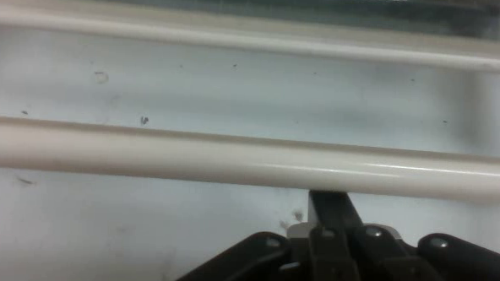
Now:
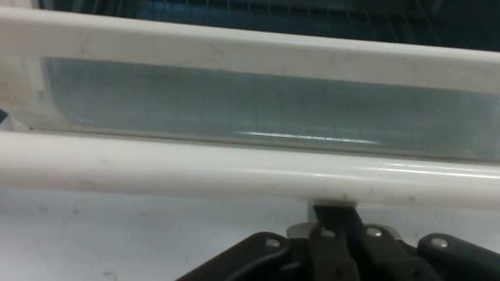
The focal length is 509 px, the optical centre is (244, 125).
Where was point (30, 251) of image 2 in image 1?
[18, 48]
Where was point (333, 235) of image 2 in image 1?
on the gripper
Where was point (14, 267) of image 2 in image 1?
[2, 60]
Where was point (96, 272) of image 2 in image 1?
[86, 70]
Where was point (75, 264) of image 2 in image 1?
[64, 62]
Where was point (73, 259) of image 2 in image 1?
[62, 58]
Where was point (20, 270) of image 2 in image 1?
[8, 64]
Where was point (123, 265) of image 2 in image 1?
[114, 66]
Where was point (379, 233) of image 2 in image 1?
on the gripper
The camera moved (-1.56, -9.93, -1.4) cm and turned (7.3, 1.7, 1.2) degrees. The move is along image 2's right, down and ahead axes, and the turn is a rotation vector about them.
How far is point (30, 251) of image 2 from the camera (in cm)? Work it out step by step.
In image 1: (18, 48)
Lens distortion: small
Without the rotation = (18, 48) rotated by (-7.3, -1.7, -1.2) degrees = (1, 118)
Shift in y = 118 - 251 = -133 px
Pixels from centre = 118 - 125 = -7 px
Depth = (focal length * move down - pixels from centre * move ahead) / shift = (509 * (-9.93) - (-7) * (-1.4)) / (-133) = (-5054.37 - 9.8) / (-133) = -5064.17 / (-133) = 38.1 cm
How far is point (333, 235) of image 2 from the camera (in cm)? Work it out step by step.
In image 1: it moves with the camera, so can't triangulate
Estimated depth ~ 13.4 cm
